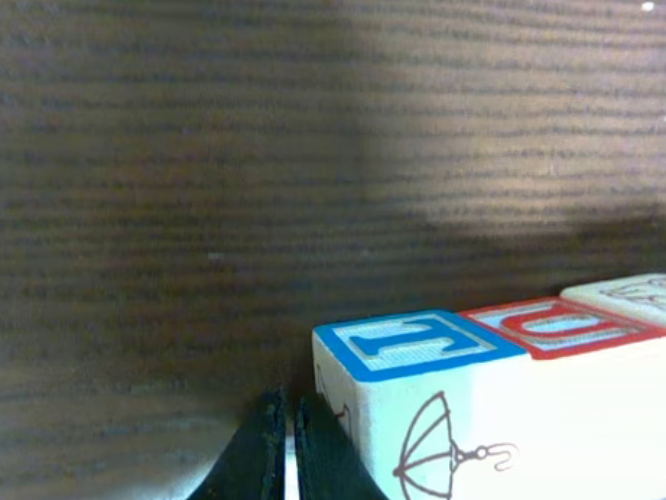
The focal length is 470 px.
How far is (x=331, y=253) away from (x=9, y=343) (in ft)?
0.21

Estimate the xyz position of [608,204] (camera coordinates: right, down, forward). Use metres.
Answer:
(0.067, -0.011, 0.120)

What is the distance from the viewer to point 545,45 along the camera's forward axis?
108 mm

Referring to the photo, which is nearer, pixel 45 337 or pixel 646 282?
pixel 45 337

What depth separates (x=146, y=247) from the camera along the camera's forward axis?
0.280 ft

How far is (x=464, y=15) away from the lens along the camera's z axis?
10.1 cm

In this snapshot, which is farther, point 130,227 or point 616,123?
point 616,123

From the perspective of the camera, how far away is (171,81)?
0.08 m

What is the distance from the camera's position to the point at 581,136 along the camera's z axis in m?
0.12

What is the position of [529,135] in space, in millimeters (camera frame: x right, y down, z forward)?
(44, -26, 110)

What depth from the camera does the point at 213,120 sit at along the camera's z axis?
8.7 centimetres

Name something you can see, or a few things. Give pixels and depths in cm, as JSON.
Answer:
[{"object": "blue-edged end block", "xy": [419, 341], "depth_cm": 8.6}]

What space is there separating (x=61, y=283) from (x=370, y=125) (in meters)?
0.07

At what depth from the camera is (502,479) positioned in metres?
0.08

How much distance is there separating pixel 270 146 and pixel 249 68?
0.049 ft

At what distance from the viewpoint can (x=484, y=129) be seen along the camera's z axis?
0.347 ft

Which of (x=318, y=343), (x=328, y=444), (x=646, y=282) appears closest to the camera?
(x=328, y=444)
